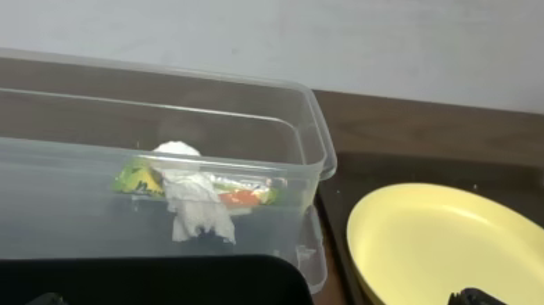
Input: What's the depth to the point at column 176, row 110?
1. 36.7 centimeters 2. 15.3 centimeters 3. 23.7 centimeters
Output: 1. 36.7 centimeters
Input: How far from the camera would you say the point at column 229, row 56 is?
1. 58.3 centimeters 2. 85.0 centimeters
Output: 1. 58.3 centimeters
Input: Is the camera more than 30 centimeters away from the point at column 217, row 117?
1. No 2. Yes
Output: 2. Yes
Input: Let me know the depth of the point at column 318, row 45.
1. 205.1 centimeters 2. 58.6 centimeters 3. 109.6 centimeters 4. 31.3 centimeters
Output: 2. 58.6 centimeters
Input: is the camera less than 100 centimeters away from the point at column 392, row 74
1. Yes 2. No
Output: 1. Yes
